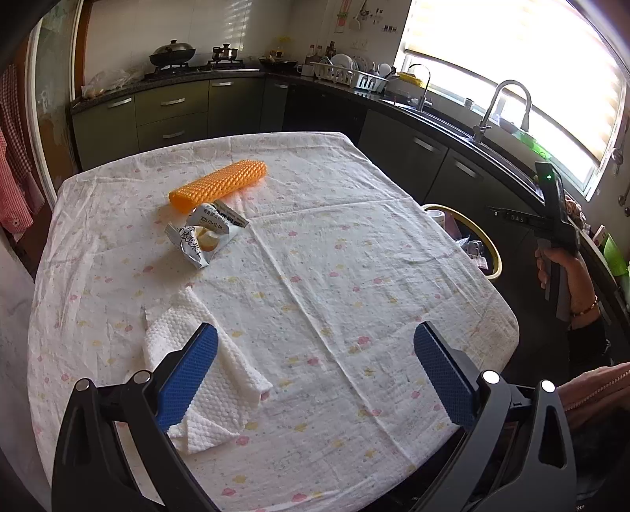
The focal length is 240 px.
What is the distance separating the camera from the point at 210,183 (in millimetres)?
270

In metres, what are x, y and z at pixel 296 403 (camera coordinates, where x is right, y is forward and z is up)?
(-0.012, 0.156, -0.105)

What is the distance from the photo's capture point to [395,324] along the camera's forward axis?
0.720ft

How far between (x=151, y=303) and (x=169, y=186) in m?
0.204

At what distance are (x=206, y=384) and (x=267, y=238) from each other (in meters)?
0.168

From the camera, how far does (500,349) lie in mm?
215

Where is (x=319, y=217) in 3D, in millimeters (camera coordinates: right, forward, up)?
(9, 309, 55)

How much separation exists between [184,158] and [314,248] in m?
0.285

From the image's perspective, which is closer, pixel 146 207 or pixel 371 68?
pixel 146 207

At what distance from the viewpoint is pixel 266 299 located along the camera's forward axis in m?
0.213

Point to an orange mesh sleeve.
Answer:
(219, 184)

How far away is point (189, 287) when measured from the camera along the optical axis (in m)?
0.194

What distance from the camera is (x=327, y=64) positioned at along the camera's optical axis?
1.160 metres

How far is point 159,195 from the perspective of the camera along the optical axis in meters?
0.285

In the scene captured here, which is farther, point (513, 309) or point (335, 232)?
point (513, 309)

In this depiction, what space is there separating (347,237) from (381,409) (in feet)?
0.652

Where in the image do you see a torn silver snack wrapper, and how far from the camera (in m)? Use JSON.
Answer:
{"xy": [201, 236], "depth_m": 0.225}

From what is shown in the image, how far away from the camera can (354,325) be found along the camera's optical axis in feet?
0.695

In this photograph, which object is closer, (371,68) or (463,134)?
(463,134)

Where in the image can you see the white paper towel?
(212,373)
